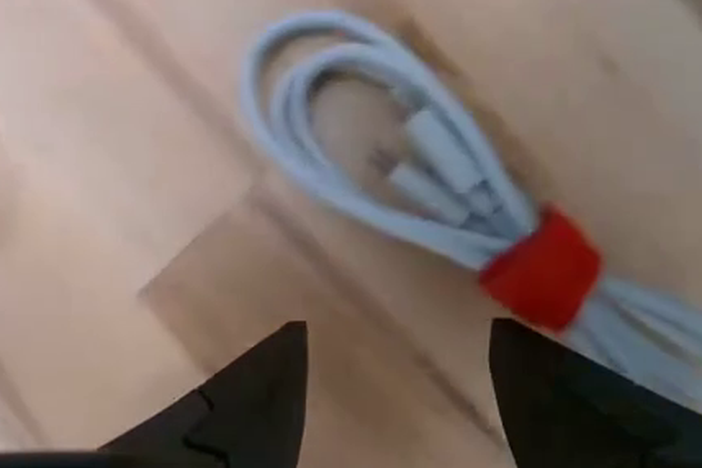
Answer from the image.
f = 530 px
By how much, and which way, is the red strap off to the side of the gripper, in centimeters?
Right: 2.6 cm.
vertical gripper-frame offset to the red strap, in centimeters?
Up: 1.3 cm.
